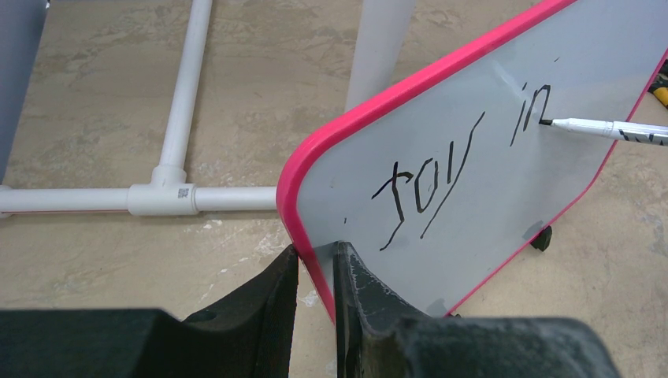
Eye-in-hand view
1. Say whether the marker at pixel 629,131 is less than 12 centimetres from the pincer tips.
No.
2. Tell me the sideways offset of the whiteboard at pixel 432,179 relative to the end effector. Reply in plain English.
I need to move sideways to line up with the whiteboard, and the move is 5.2 centimetres right.
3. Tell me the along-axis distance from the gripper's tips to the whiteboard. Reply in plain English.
The forward distance from the fingertips along the approach axis to the whiteboard is 3.1 centimetres.
